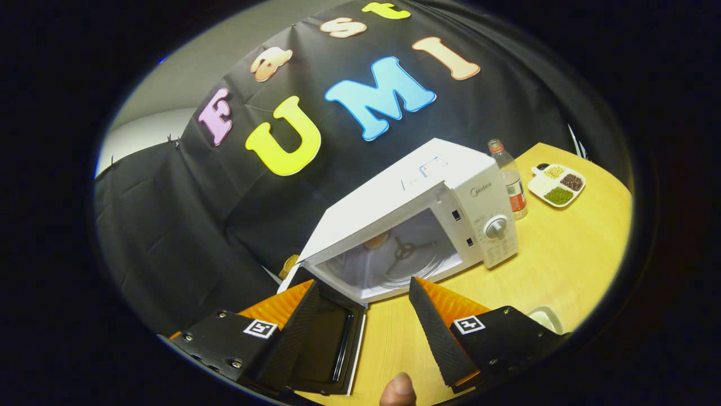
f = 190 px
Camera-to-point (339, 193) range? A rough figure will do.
Around 70 cm.
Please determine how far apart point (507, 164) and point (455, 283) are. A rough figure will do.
The distance is about 30 cm.
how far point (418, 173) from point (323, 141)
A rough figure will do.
Just about 46 cm.
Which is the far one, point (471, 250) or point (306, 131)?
point (306, 131)
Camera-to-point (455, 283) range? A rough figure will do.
Its depth is about 32 cm.
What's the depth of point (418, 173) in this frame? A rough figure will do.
Roughly 31 cm from the viewpoint.
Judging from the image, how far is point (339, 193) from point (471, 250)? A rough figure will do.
Straight line: 53 cm.
